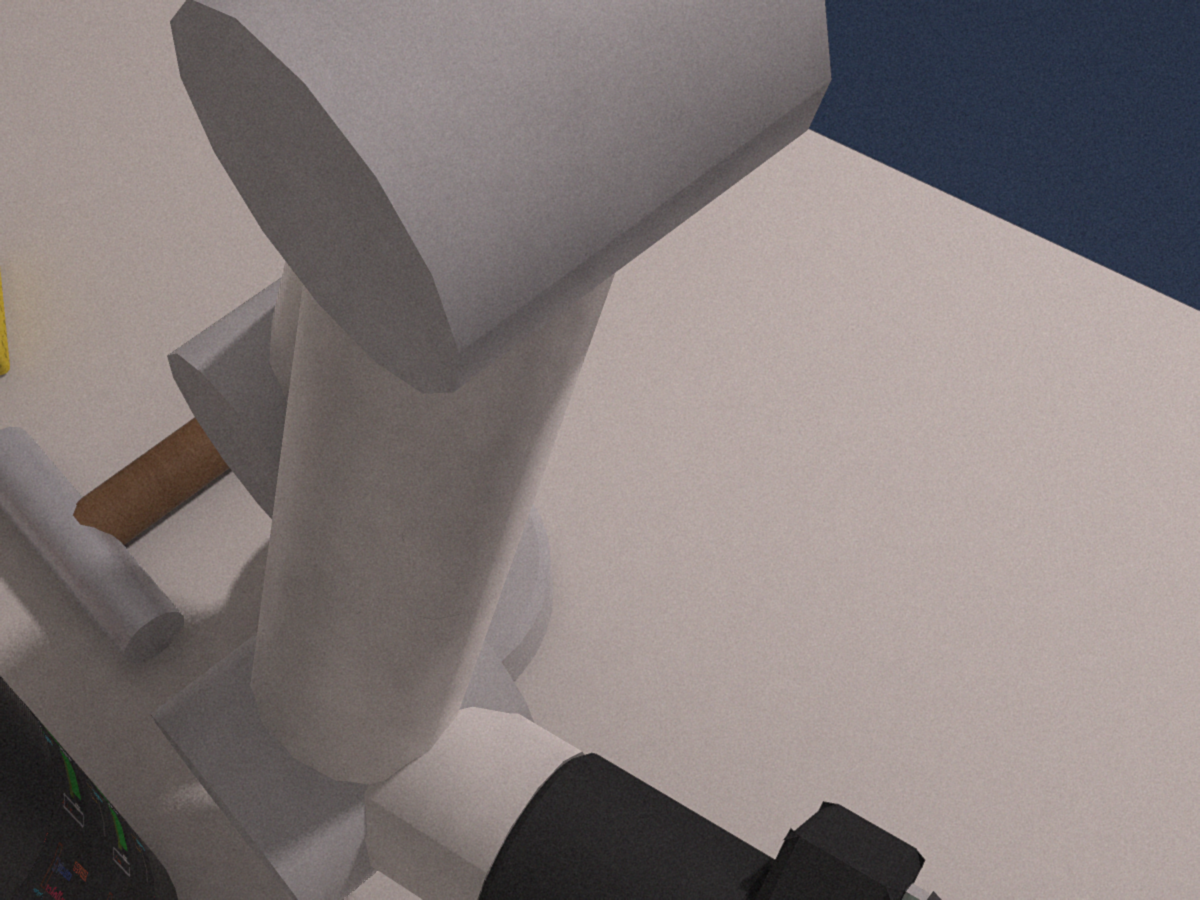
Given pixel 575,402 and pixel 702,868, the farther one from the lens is pixel 575,402.
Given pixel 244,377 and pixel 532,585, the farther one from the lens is pixel 532,585.
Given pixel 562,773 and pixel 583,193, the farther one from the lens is pixel 562,773.
